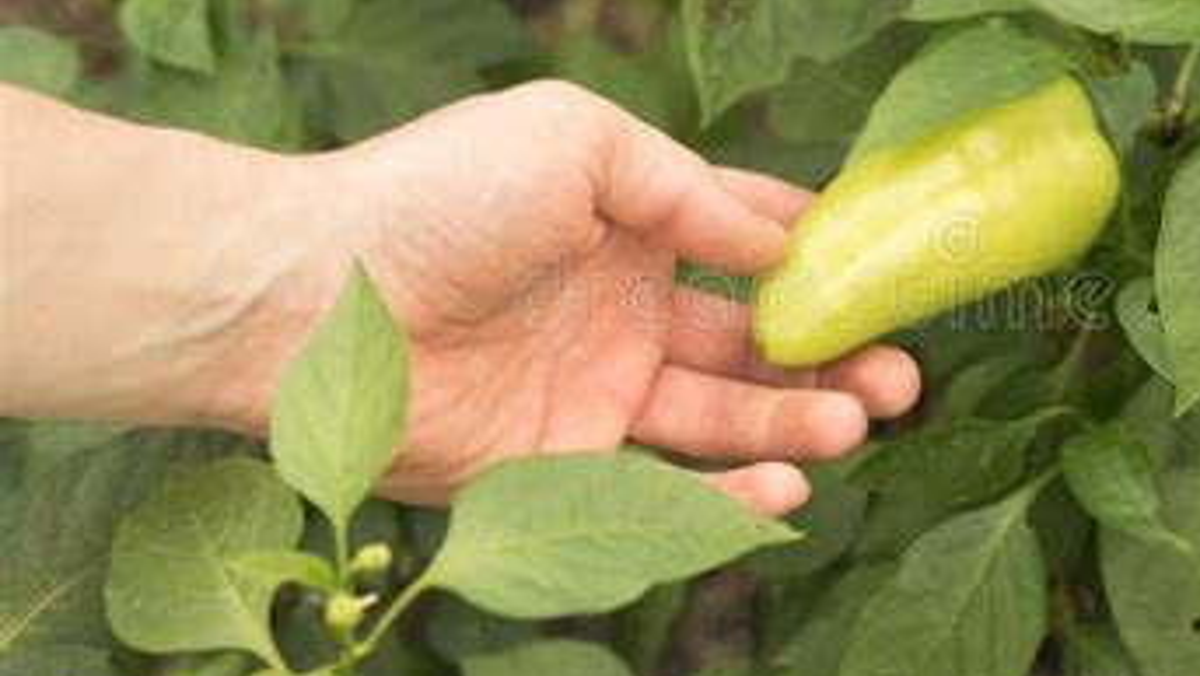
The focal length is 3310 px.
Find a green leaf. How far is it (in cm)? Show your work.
Position in the image: (586, 534)
Edges: (435, 558), (785, 527)
Apparent size = √((785 − 435)² + (558 − 527)²) = 351 px
Physical size ≈ 6.9 cm
Distance = focal length × physical size / apparent size = 3310 × 6.9 / 351 = 65.1 cm
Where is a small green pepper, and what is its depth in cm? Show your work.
Position in the image: (939, 225)
Edges: (757, 327), (1100, 134)
Apparent size = √((1100 − 757)² + (327 − 134)²) = 394 px
Physical size ≈ 8.9 cm
Distance = focal length × physical size / apparent size = 3310 × 8.9 / 394 = 74.8 cm
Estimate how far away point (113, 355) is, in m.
0.734
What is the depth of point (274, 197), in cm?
75.1
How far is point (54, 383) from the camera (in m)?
0.727
